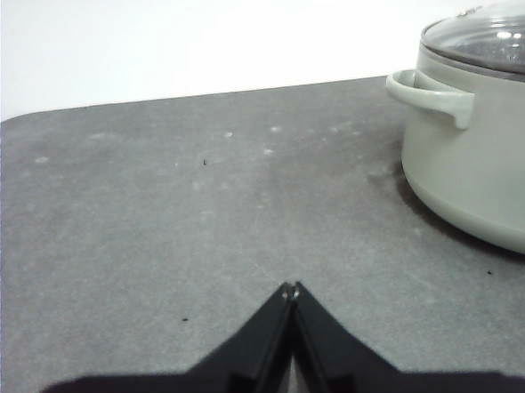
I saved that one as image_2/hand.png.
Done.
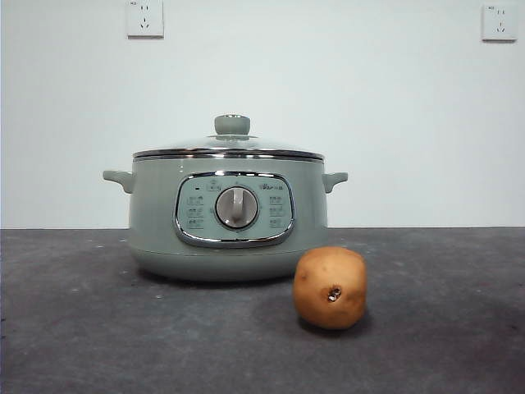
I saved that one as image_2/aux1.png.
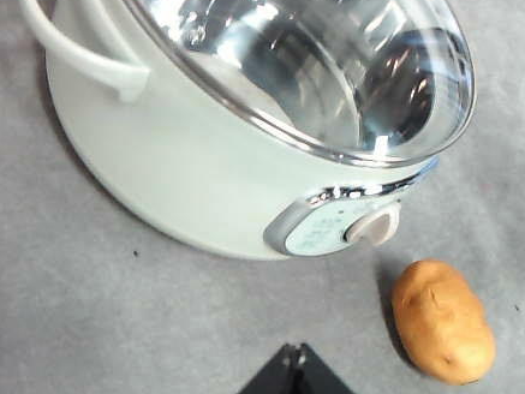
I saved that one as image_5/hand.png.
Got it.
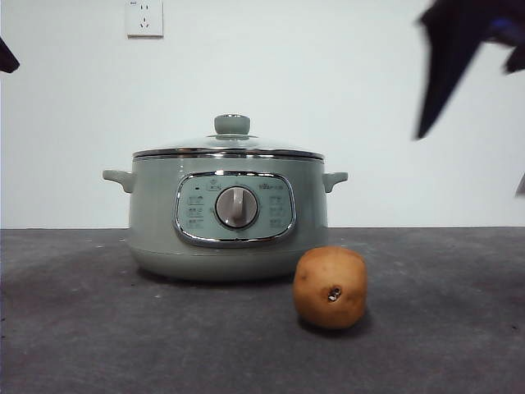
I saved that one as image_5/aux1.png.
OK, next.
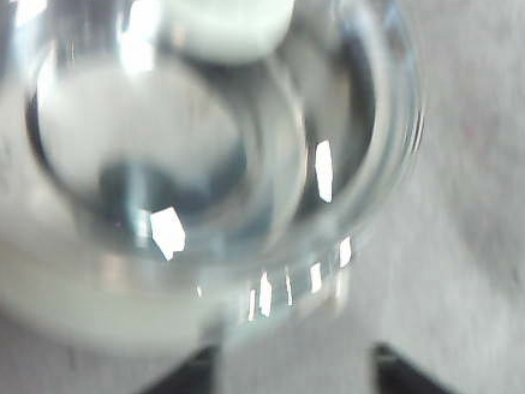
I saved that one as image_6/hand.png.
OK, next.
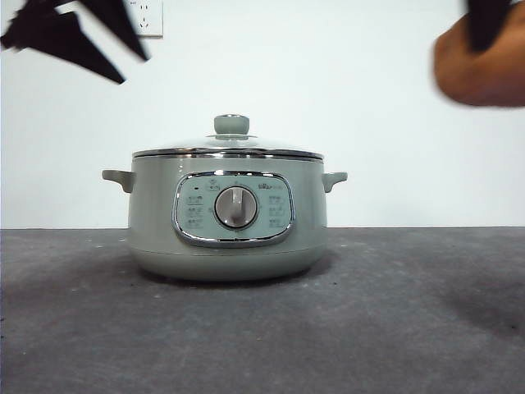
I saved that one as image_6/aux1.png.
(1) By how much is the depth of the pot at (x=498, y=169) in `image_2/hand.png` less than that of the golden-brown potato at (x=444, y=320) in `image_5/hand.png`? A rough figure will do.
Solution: 12 cm
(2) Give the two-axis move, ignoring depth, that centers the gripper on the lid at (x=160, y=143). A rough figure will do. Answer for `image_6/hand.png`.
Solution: 8 cm to the left, 2 cm up
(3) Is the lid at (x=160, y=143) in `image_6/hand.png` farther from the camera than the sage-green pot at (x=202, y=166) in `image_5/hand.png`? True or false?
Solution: True
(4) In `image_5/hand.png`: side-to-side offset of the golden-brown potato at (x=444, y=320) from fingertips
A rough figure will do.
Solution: 10 cm to the right
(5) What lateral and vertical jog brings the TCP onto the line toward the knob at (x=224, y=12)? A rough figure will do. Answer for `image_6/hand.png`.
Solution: 3 cm to the left, 8 cm up
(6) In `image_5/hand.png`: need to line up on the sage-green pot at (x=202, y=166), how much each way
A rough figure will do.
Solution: 5 cm to the left, 2 cm up
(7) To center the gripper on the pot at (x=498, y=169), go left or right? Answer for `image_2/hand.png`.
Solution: Right
